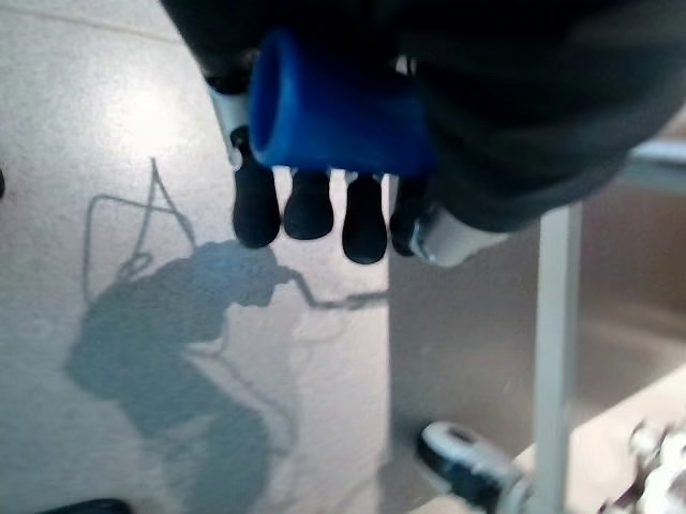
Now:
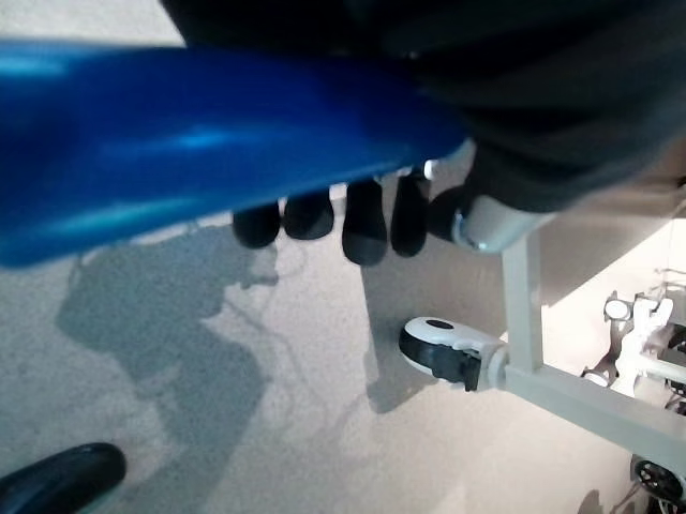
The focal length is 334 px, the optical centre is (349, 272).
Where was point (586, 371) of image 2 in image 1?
[607, 503]
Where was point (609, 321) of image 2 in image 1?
[635, 453]
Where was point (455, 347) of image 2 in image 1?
[473, 471]
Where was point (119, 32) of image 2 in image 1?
hidden
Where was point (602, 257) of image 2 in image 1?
[633, 382]
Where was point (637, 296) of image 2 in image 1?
[667, 429]
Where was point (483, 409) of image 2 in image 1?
out of view
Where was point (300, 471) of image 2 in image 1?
out of view
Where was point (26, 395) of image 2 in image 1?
[61, 442]
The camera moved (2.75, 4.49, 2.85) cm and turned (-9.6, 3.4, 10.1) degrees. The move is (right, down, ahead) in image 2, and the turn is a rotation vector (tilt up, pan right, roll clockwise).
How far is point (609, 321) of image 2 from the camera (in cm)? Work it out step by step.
Same point in image 1: (635, 453)
Lens distortion: small
Corrected for the turn = (635, 453) rotated by (9.6, -3.4, -10.1) degrees = (607, 335)
Parallax in y = 335 - 321 = 14 px
Pixels from centre = 335 - 272 = 63 px
Depth = (focal length × move down - pixels from centre × move ahead) / parallax = (334 × 4.49 - 63 × 2.85) / 14 = (1499.66 - 179.55) / 14 = 1320.11 / 14 = 94.3 cm
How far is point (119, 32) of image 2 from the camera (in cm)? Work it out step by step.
Same point in image 1: hidden, so can't triangulate
Depth by eye ≈ 31.5 cm
